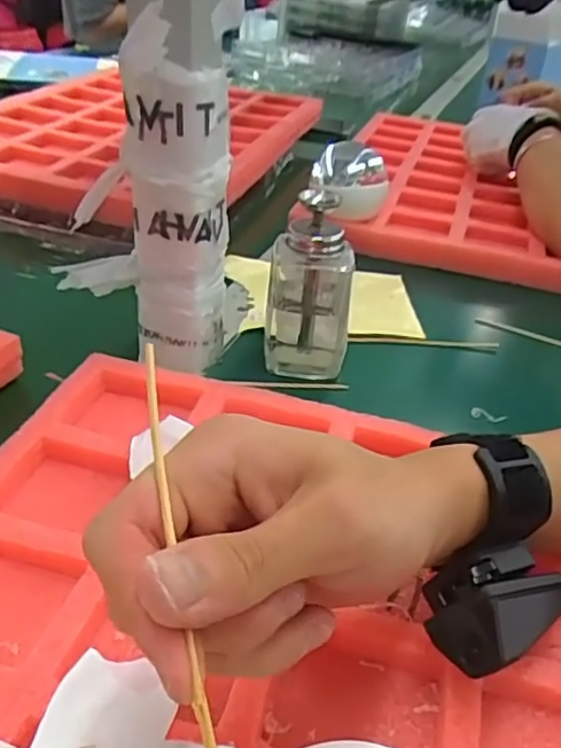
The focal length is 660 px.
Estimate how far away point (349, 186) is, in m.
0.612
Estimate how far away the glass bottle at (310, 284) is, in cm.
45.2
